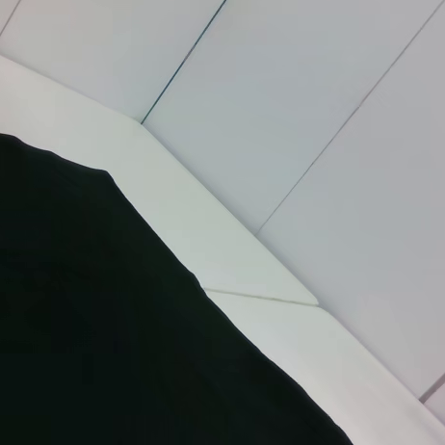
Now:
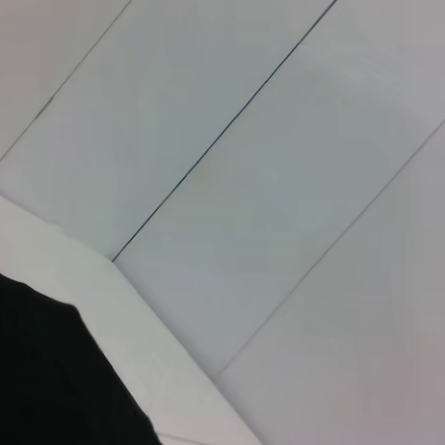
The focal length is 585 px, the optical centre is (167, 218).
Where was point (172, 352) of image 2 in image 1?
[211, 210]
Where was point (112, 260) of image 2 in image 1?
[140, 122]
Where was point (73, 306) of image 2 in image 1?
[104, 172]
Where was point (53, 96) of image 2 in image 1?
out of view
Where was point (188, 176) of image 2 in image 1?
[213, 22]
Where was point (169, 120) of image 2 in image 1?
out of view
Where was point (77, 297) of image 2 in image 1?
[108, 162]
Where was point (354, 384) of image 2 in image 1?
[403, 226]
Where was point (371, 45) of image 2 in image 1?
out of view
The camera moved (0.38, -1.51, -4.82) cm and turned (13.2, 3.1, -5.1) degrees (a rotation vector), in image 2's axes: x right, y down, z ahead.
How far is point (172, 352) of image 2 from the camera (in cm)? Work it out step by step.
Same point in image 1: (211, 210)
Lens distortion: small
With the camera's turn undone = (211, 210) rotated by (-13.2, -3.1, 5.1) degrees = (174, 349)
Shift in y = 349 - 352 = -3 px, too small to triangulate
Depth by eye ~ 107.5 cm
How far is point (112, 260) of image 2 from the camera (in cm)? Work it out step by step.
Same point in image 1: (140, 122)
Lens distortion: small
With the camera's turn undone = (140, 122) rotated by (-13.2, -3.1, 5.1) degrees = (111, 254)
Shift in y = 254 - 260 = -6 px, too small to triangulate
Depth by eye ~ 135.6 cm
